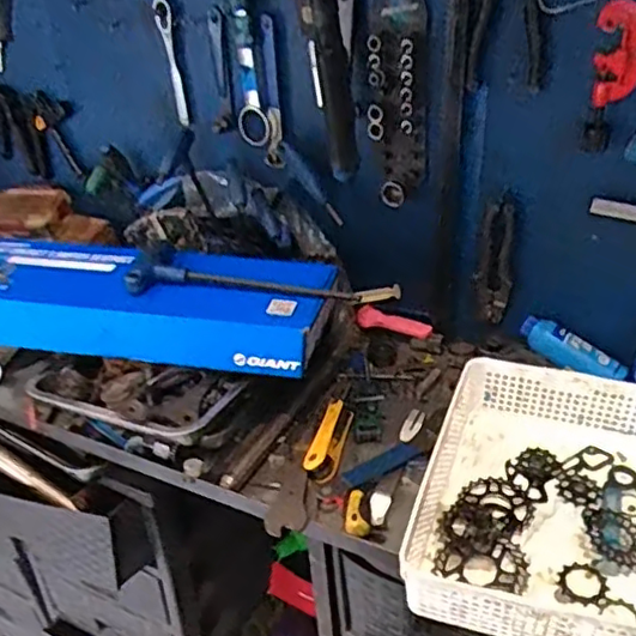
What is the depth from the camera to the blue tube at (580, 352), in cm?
98.1
